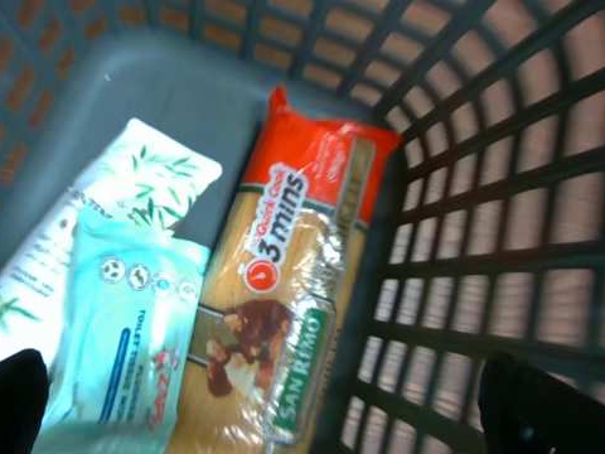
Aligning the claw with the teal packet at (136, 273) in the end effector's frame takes 66 mm left and 49 mm down.
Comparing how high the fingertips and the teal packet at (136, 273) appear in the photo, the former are lower.
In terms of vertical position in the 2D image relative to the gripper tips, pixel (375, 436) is further down.
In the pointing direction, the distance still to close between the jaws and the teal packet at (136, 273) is 121 mm.
